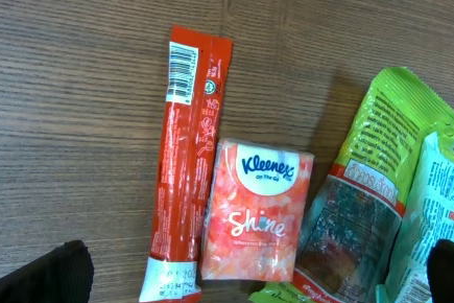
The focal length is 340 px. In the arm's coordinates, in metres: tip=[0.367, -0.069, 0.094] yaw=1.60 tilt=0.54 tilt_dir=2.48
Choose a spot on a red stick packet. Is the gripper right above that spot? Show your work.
Red stick packet: at (188, 159)
Going straight down, the gripper lands at: (197, 192)
Error right in the image ≈ -0.004 m
Error up in the image ≈ 0.018 m
Image right, in the arm's axes = (cos(yaw), sin(yaw)) = (cos(1.60), sin(1.60)) = (-0.029, 1.000)
Image up, in the arm's axes = (-sin(yaw), cos(yaw)) = (-1.000, -0.029)
Move = error right · image right + error up · image up = -0.004 · (-0.029, 1.000) + 0.018 · (-1.000, -0.029) = (-0.018, -0.005) m
Goal = tip + move = (0.367, -0.069) + (-0.018, -0.005) = (0.349, -0.074) m
Distance to move = √((-0.018)² + (-0.005)²) = 0.019 m
Lined up (within 0.02 m)? 0.019 < 0.02, so yes
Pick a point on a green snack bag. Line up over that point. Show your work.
Green snack bag: at (376, 201)
Going straight down, the gripper lands at: (197, 192)
Error right in the image ≈ 0.108 m
Error up in the image ≈ -0.009 m
Image right, in the arm's axes = (cos(yaw), sin(yaw)) = (cos(1.60), sin(1.60)) = (-0.029, 1.000)
Image up, in the arm's axes = (-sin(yaw), cos(yaw)) = (-1.000, -0.029)
Move = error right · image right + error up · image up = 0.108 · (-0.029, 1.000) + (-0.009) · (-1.000, -0.029) = (0.006, 0.108) m
Goal = tip + move = (0.367, -0.069) + (0.006, 0.108) = (0.373, 0.039) m
Distance to move = √(0.006² + 0.108²) = 0.108 m
Lined up before moving (within 0.02 m)? 0.108 ≥ 0.02, so no
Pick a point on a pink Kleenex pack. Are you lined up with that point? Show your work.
Pink Kleenex pack: at (256, 210)
Going straight down, the gripper lands at: (197, 192)
Error right in the image ≈ 0.028 m
Error up in the image ≈ -0.009 m
Image right, in the arm's axes = (cos(yaw), sin(yaw)) = (cos(1.60), sin(1.60)) = (-0.029, 1.000)
Image up, in the arm's axes = (-sin(yaw), cos(yaw)) = (-1.000, -0.029)
Move = error right · image right + error up · image up = 0.028 · (-0.029, 1.000) + (-0.009) · (-1.000, -0.029) = (0.008, 0.028) m
Goal = tip + move = (0.367, -0.069) + (0.008, 0.028) = (0.375, -0.041) m
Distance to move = √(0.008² + 0.028²) = 0.029 m
Lined up (within 0.02 m)? 0.029 ≥ 0.02, so no
